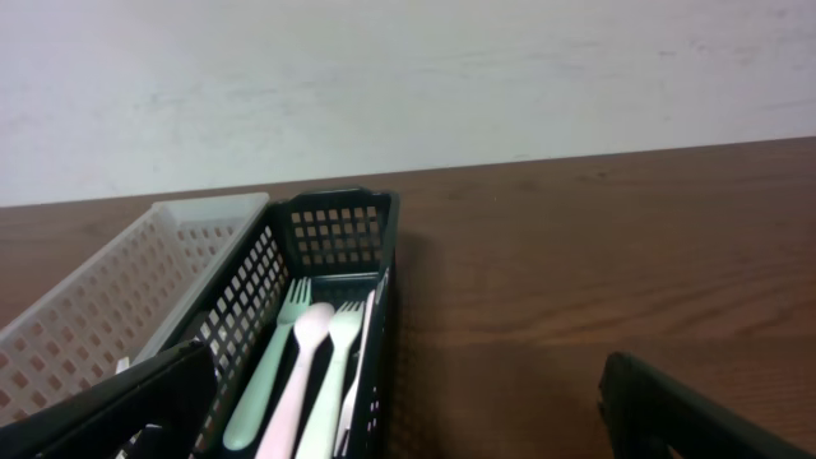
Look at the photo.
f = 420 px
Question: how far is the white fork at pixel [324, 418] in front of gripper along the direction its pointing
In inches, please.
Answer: 4.5

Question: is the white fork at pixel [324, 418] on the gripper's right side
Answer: No.

